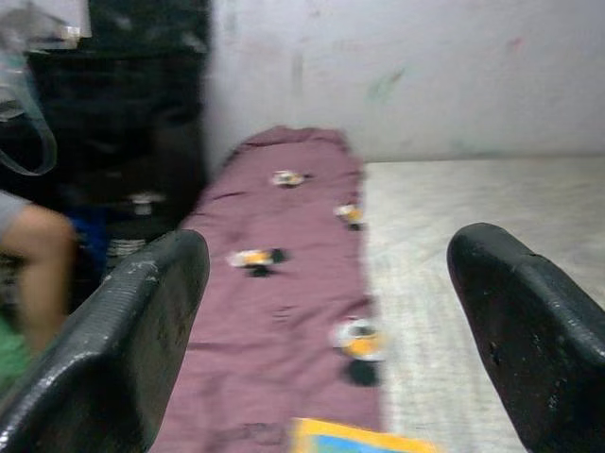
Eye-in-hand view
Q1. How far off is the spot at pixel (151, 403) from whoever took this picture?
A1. 7.0 centimeters

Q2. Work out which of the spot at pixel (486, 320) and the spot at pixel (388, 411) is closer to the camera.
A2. the spot at pixel (486, 320)

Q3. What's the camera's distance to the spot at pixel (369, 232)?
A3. 94.8 centimeters

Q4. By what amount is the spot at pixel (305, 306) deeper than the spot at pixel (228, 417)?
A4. 21.4 centimeters

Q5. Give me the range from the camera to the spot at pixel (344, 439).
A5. 43.7 centimeters

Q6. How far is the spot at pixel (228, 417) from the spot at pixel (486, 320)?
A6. 44.9 centimeters

